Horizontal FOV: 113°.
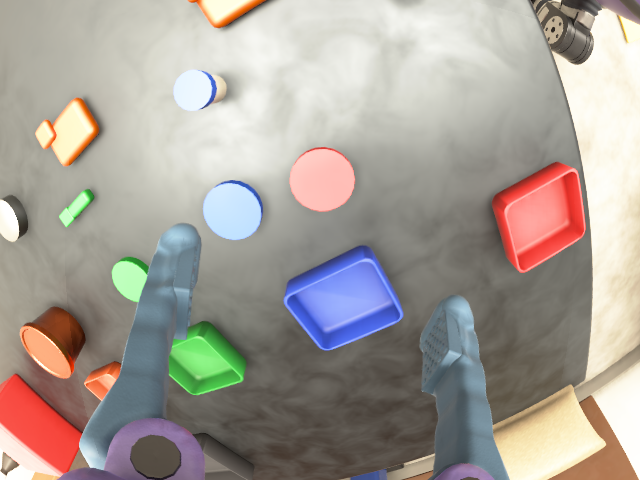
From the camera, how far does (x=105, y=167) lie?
261 mm

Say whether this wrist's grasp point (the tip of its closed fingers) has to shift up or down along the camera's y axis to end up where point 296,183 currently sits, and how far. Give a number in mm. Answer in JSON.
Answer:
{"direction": "up", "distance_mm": 66}

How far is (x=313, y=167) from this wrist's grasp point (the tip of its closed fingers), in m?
0.142

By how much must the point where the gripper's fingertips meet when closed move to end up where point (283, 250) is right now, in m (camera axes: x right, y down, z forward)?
(-0.033, -0.011, 0.163)

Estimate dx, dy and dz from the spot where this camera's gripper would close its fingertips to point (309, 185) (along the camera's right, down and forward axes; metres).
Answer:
(-0.008, -0.065, 0.125)

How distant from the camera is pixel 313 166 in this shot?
0.253 meters

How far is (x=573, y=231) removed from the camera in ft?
0.870

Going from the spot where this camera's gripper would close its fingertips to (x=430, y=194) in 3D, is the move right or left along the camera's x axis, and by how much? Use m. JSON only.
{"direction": "right", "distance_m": 0.097}

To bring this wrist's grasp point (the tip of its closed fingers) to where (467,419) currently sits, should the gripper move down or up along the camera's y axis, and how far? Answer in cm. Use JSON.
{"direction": "down", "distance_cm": 2.9}

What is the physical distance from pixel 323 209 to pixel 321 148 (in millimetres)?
51

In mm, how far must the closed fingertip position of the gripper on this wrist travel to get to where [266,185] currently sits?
158

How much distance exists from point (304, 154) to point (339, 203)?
0.163 feet

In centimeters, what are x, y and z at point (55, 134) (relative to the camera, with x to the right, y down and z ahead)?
(-25.2, -10.0, 22.6)

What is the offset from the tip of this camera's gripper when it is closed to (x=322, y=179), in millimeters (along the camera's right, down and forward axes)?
(2, -69, 123)

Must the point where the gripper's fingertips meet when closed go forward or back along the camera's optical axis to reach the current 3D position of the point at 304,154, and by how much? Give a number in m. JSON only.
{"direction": "forward", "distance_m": 0.114}

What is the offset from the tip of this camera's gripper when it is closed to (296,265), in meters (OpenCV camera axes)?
(-0.022, 0.003, 0.170)

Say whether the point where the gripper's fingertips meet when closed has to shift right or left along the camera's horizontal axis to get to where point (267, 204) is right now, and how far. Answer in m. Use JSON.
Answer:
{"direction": "left", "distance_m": 0.045}

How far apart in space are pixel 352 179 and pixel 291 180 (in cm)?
4.9

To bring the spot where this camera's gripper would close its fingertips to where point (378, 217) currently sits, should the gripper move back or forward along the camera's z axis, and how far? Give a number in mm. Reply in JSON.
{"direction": "forward", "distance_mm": 148}

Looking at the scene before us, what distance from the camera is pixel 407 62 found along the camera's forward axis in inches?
8.78
